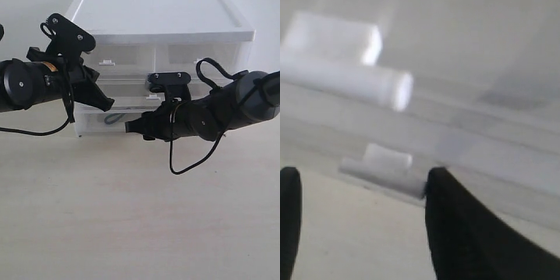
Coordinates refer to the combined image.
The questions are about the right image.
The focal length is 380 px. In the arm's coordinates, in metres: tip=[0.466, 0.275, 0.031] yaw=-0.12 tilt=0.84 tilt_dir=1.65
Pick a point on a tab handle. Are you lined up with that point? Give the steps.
Tab handle: at (324, 72)
Where the gripper would land if it went straight down: (367, 192)
Gap right in the picture ≈ 0.008 m, after correcting for the viewing angle (in raw pixels, the point is left of the landing spot)
Gap up in the picture ≈ 0.004 m
Picture right, in the arm's axes = (cos(yaw), sin(yaw)) = (cos(-0.12), sin(-0.12)) = (0.993, -0.120)
Picture up, in the arm's axes = (-sin(yaw), cos(yaw)) = (0.120, 0.993)
Move = gap right × picture right + gap up × picture up = 0.008 × (0.993, -0.120) + 0.004 × (0.120, 0.993) = (0.008, 0.003) m
Target = tip + move = (0.466, 0.275) + (0.008, 0.003) = (0.474, 0.278) m
Length of the move = √(0.008² + 0.003²) = 0.009 m
Lined up (within 0.02 m)? 0.009 < 0.02, so yes
